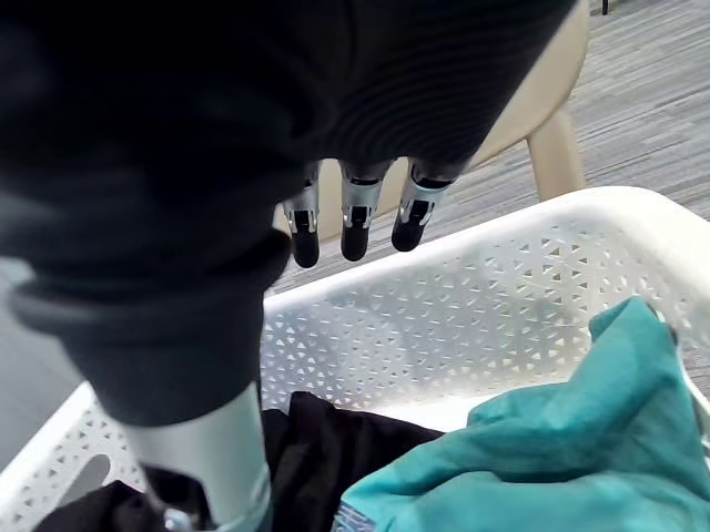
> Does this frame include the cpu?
No
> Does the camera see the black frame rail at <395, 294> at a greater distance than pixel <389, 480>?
The camera can't see the black frame rail from here.
